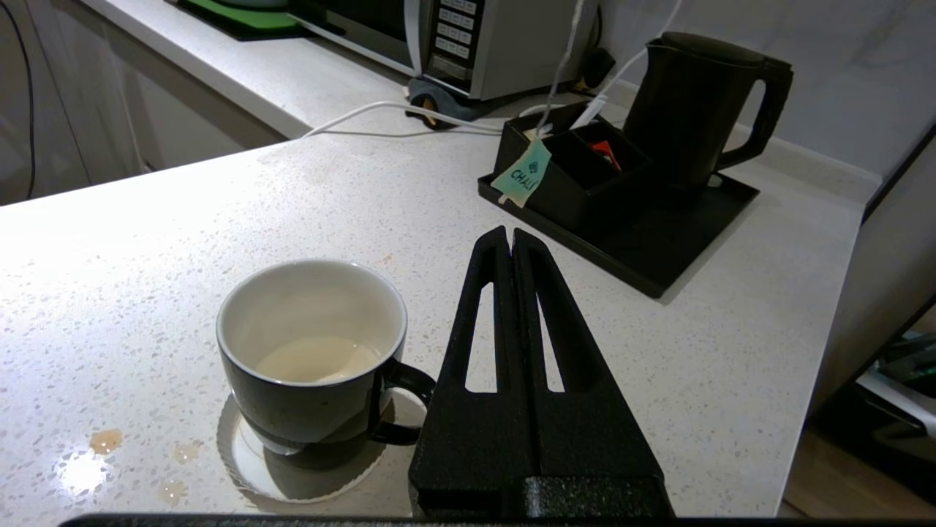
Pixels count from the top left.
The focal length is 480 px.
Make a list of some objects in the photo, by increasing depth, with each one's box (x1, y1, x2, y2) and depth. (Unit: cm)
- white saucer: [216, 394, 423, 516]; 28.1 cm
- black and white mug: [216, 259, 435, 455]; 29.5 cm
- black tray: [478, 173, 759, 299]; 51.4 cm
- black electric kettle: [623, 32, 793, 190]; 54.1 cm
- silver microwave oven: [289, 0, 597, 100]; 67.8 cm
- black tray: [175, 0, 316, 41]; 87.4 cm

